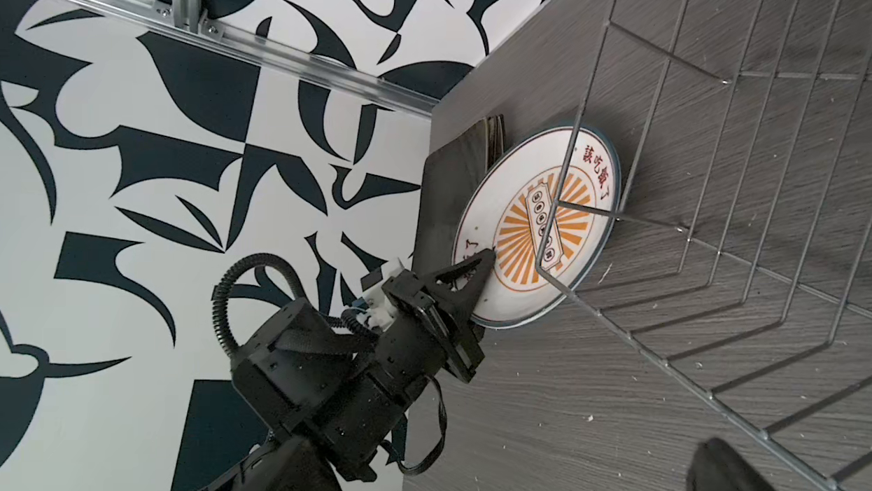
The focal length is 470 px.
Distance from the fingertips to the round white plate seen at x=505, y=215: 40.5 cm.
